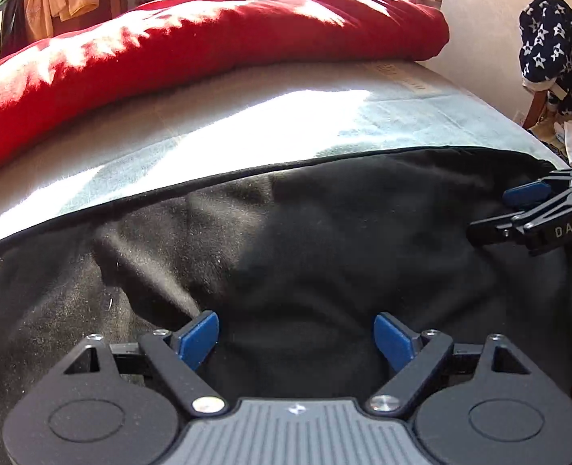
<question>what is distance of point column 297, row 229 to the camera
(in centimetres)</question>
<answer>roughly 20.3 cm</answer>
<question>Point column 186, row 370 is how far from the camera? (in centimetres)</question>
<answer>roughly 7.4 cm</answer>
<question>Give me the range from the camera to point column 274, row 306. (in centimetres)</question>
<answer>roughly 16.4 cm</answer>
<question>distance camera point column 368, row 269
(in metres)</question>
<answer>roughly 0.182 m</answer>
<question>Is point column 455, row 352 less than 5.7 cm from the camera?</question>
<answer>no</answer>
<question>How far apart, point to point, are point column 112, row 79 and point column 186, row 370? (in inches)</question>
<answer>roughly 14.0 in</answer>
